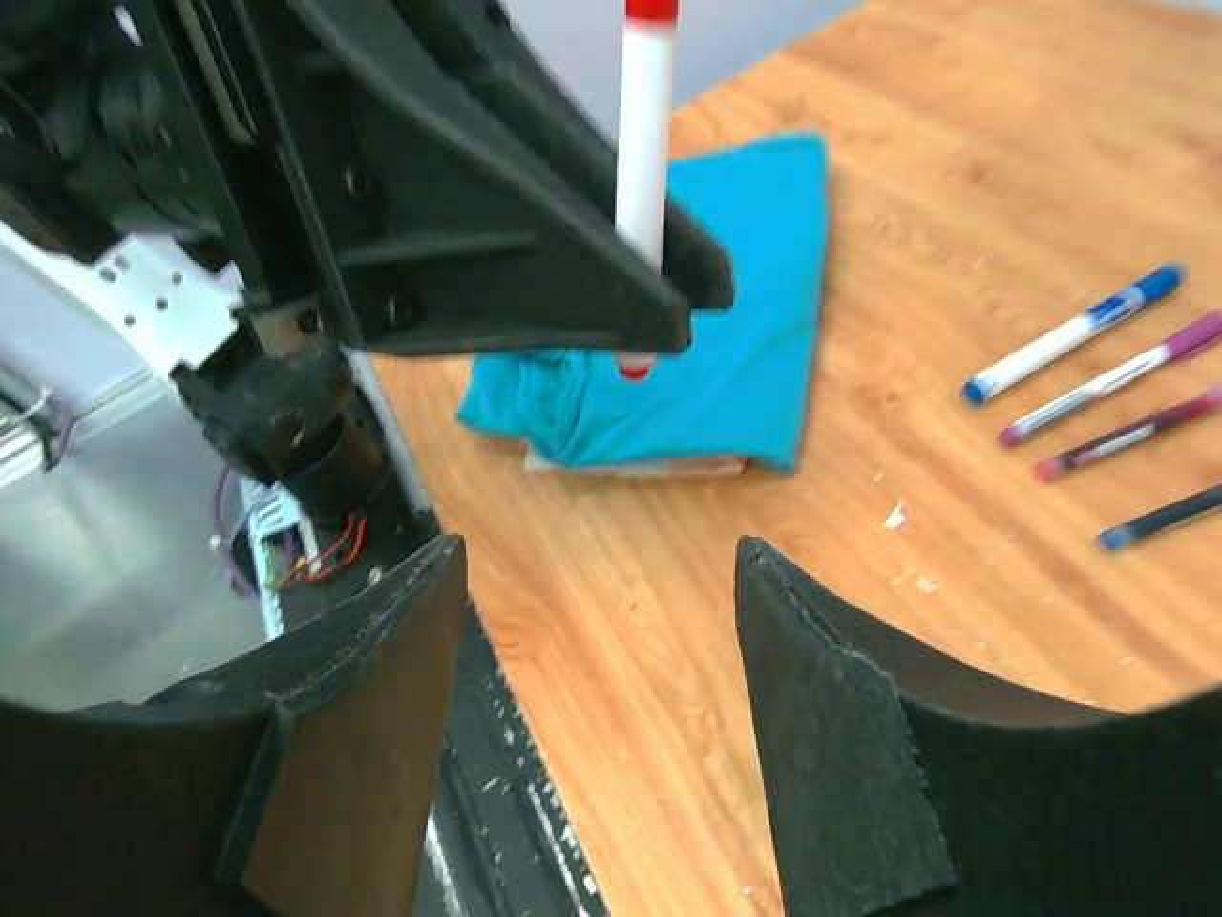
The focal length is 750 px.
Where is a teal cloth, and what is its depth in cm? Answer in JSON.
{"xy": [728, 396], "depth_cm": 44.1}
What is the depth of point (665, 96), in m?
0.130
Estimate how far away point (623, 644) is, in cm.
40.3
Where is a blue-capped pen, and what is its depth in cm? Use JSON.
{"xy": [1165, 281], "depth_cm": 42.4}
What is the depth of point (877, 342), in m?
0.476
